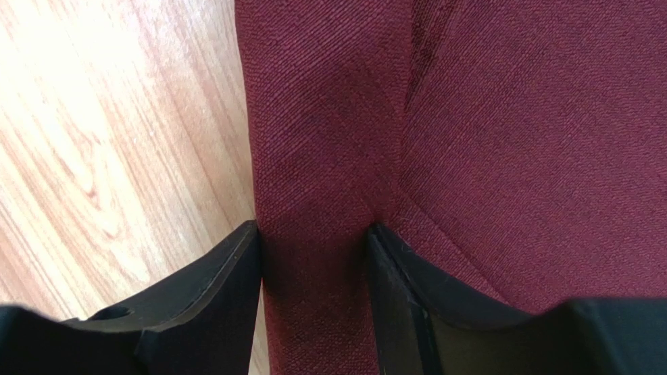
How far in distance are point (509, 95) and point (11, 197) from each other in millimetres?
170

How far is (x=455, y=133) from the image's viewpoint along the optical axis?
15.4 cm

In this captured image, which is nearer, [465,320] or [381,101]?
[465,320]

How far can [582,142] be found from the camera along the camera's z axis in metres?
0.164

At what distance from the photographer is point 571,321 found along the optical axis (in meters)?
0.036

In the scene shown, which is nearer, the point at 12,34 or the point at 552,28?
the point at 12,34

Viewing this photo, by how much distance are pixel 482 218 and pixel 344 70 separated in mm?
80

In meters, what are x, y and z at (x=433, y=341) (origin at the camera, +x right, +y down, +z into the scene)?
(0.015, 0.023, 0.065)

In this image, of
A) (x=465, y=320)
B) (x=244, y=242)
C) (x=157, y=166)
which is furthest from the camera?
(x=157, y=166)

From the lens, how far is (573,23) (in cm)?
15.2

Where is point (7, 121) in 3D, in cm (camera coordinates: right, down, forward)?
(-10.1, -2.0, 12.9)

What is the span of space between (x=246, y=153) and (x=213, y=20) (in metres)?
0.043

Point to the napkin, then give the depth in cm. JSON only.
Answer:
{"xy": [548, 92], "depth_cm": 15.7}

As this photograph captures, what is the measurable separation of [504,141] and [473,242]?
39mm

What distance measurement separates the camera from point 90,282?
0.480ft

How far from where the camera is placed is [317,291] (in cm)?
14.1

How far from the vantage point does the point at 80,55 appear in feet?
0.422

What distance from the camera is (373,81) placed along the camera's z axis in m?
0.128
